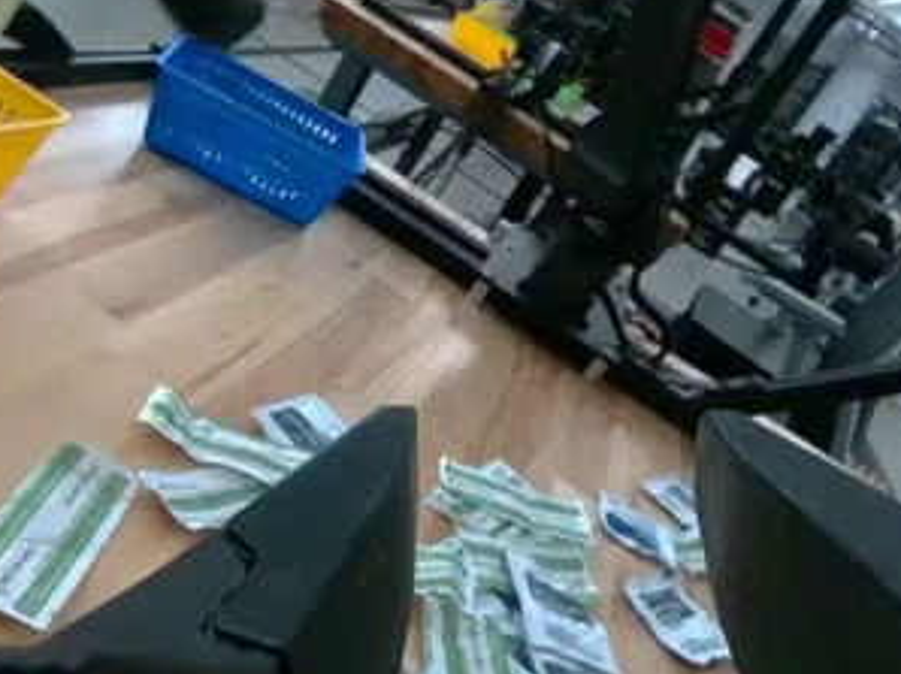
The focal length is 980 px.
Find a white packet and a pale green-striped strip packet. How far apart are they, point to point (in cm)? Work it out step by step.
White packet: pixel (681, 621), depth ~ 49.6 cm
Pale green-striped strip packet: pixel (28, 557), depth ~ 30.7 cm
Gap in the image plane ~ 26.0 cm
Depth gap = 49.6 - 30.7 = 18.9 cm
Distance = sqrt(gap in the image plane**2 + depth gap**2) = sqrt(26.0**2 + 18.9**2) = 32.1 cm
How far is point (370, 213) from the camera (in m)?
0.768
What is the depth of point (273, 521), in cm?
7.6
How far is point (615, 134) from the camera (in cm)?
70.4
